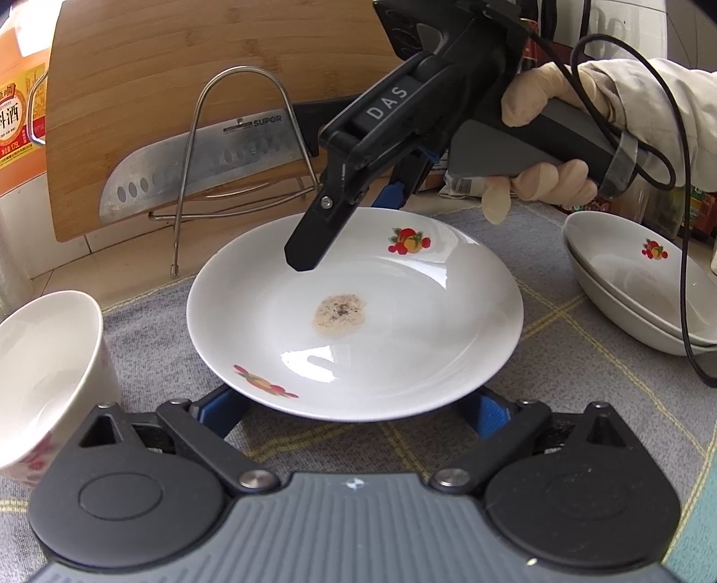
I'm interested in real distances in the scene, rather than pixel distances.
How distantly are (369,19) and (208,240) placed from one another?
0.894 ft

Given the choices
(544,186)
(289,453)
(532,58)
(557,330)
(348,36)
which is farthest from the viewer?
(532,58)

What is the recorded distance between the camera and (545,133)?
0.446 ft

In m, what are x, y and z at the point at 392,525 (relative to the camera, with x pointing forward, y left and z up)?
(0.049, -0.006, -0.039)

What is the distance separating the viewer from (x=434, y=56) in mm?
105

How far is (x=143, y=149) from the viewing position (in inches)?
7.55

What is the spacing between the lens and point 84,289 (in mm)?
226

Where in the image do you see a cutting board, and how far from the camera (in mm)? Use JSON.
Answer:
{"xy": [179, 80], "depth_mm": 195}

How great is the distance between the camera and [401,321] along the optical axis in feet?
0.595

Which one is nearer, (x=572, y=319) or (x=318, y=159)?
(x=572, y=319)

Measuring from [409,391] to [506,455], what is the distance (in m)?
0.076

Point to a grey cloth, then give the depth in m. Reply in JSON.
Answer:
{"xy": [559, 385], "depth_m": 0.152}

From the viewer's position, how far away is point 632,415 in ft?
0.421

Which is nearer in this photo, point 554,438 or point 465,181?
point 554,438

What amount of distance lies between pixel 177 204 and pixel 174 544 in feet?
0.786

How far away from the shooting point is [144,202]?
0.682 ft

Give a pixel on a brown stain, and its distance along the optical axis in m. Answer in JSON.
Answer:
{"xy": [339, 315], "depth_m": 0.185}

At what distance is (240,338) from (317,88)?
22.3 cm

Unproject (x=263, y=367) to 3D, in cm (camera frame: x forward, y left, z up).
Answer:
(14.6, 4.2, -3.0)

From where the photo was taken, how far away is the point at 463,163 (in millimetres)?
162
